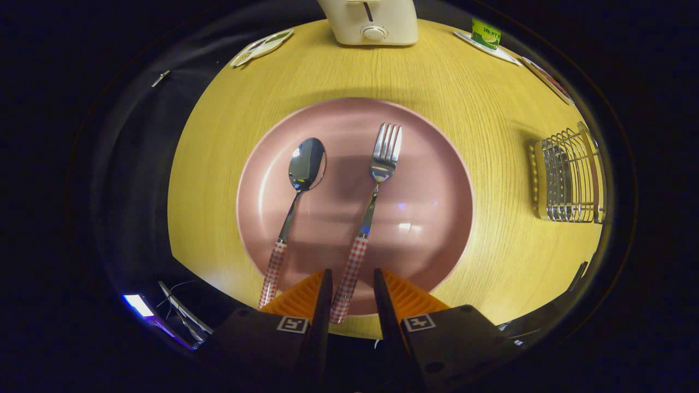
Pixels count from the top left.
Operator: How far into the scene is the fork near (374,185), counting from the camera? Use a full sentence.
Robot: The image puts the fork near (374,185) at a depth of 14.8cm.
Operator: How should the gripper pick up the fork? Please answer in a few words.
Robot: Grasp it by its checkered handle.
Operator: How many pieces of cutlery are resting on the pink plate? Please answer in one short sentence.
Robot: There are two pieces of cutlery on the pink plate.
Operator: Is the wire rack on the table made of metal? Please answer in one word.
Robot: Yes
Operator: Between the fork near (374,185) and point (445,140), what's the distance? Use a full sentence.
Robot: The actual distance between the fork near (374,185) and point (445,140) is close to 7.3cm.
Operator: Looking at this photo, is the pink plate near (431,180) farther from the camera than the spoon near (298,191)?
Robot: No
